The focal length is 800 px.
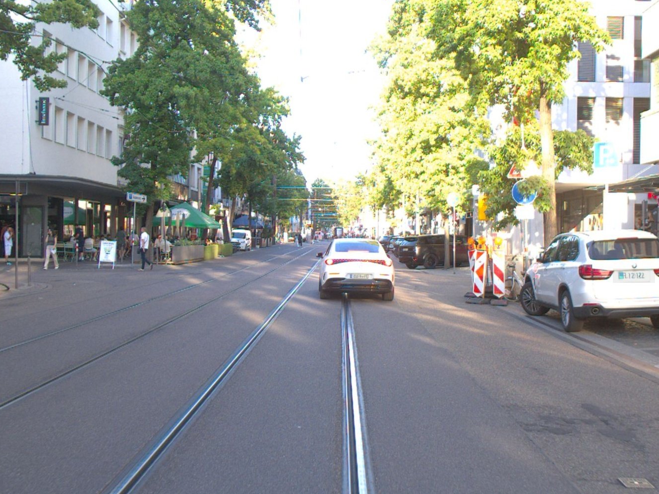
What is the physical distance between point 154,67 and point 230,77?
13.3 ft

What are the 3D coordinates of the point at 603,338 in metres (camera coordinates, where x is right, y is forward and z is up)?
(4.53, 13.11, -1.43)

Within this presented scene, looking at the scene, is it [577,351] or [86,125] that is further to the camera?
[86,125]

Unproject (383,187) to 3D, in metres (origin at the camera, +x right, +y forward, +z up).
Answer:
(4.85, 71.30, 5.08)

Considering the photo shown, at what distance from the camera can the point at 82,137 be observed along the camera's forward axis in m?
43.3

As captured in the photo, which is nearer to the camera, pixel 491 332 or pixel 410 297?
pixel 491 332

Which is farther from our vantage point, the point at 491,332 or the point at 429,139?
the point at 429,139

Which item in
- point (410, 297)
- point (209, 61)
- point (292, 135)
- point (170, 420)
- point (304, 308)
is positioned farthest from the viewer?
point (292, 135)

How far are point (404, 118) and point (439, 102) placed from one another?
197 centimetres

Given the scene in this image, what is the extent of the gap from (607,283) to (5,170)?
29.5 meters

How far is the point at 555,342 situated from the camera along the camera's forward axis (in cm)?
1242

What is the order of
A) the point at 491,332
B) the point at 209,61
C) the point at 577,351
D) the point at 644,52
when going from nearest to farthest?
the point at 577,351 → the point at 491,332 → the point at 644,52 → the point at 209,61

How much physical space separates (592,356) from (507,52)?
1130cm

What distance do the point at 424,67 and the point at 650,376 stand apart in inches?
1199

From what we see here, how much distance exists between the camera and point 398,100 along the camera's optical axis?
132 ft

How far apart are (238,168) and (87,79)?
25.1 m

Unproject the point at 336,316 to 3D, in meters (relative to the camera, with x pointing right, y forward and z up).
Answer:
(0.14, 15.42, -1.27)

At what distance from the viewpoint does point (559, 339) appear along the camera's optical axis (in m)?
12.8

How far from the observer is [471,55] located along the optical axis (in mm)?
22717

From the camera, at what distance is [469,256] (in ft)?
73.5

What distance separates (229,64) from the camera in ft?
124

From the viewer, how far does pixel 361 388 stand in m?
8.23

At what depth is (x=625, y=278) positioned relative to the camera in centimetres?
1341
